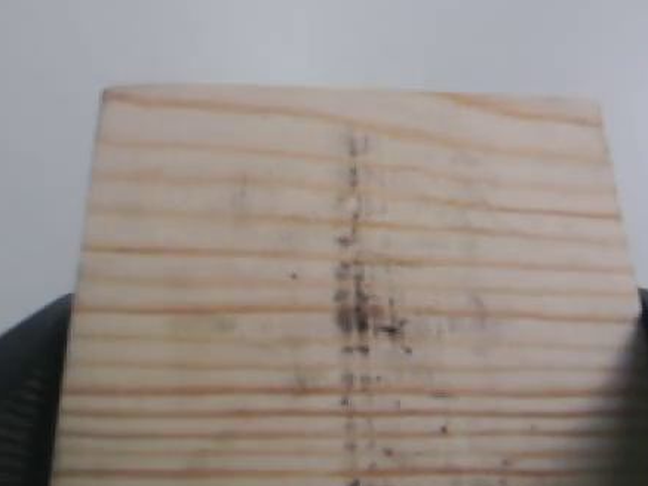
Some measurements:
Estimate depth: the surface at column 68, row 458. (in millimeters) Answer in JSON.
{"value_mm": 91}
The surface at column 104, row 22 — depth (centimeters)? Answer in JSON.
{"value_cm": 32.2}
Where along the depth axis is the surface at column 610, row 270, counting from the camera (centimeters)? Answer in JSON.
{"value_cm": 10.4}
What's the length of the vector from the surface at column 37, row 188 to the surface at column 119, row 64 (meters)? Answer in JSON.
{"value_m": 0.063}
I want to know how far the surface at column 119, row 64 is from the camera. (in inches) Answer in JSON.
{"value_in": 12.5}
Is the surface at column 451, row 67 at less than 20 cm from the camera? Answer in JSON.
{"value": false}
